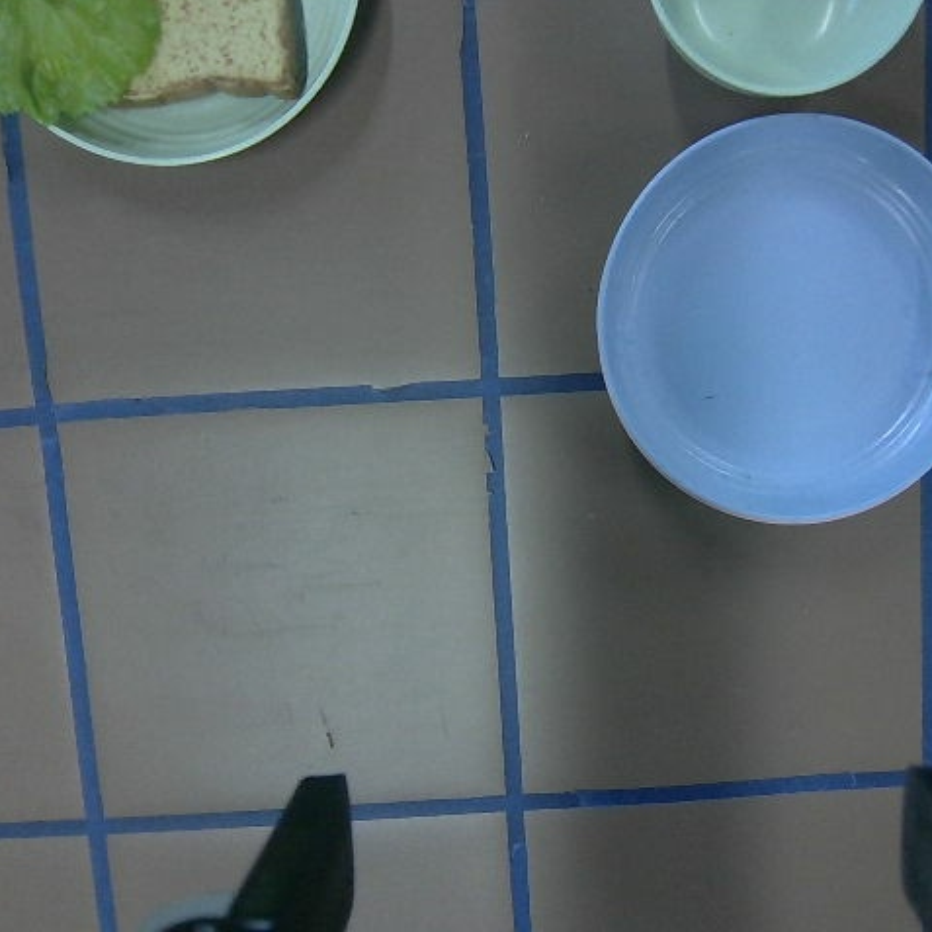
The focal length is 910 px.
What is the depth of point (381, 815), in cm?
52.4
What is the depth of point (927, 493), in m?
0.504
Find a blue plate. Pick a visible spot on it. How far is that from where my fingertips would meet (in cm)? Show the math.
Where the fingertips would meet: pixel (620, 791), depth ≈ 16.0 cm
Blue plate: pixel (800, 296), depth ≈ 48.4 cm
Ahead = object depth - fingertip depth = 48.4 - 16.0 = 32.4 cm
Right of the fingertips ≈ 12.1 cm
Down from the fingertips ≈ -14.9 cm
Distance = √(ahead² + right² + down²) = √(32.4² + 12.1² + (-14.9)²) = 37.7 cm
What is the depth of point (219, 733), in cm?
51.5
